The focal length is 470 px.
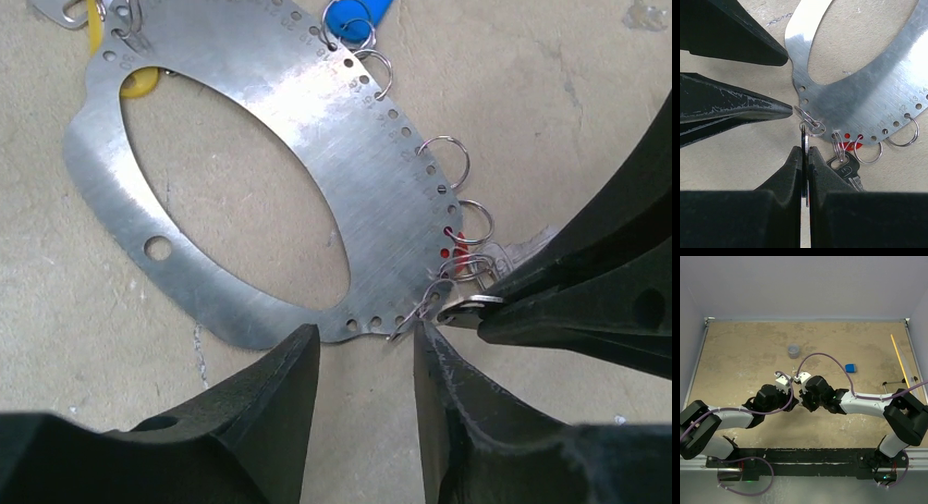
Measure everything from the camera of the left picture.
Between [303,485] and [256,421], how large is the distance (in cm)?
10.6

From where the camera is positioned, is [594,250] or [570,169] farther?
[570,169]

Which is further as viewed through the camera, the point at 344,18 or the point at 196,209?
the point at 344,18

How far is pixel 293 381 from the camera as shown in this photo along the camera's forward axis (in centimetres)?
10.1

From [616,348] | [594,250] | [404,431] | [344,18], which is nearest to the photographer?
[594,250]

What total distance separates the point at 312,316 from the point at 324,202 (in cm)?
4.6

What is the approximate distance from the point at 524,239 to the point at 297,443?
0.14 metres

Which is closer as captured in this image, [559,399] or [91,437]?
[91,437]

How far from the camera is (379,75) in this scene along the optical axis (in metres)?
0.21

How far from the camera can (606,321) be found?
9.7 centimetres

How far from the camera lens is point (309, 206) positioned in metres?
0.19

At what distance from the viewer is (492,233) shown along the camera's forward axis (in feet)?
0.66

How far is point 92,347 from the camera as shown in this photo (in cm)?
16.3

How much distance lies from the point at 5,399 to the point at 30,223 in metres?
0.06

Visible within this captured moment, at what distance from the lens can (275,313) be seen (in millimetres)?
177

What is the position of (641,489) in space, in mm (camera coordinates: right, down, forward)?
(20, 15, 28)

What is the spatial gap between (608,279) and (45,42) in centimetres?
20.2

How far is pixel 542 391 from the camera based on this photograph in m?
0.19

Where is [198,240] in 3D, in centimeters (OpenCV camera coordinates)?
(-4.9, -0.4, 17.7)

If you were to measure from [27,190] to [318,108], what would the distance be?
107 millimetres

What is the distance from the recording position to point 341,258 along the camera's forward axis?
18.6 centimetres

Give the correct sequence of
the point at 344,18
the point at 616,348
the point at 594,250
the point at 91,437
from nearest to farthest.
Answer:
1. the point at 91,437
2. the point at 594,250
3. the point at 616,348
4. the point at 344,18

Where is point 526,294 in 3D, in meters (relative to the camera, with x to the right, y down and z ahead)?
(0.056, 0.012, 0.132)
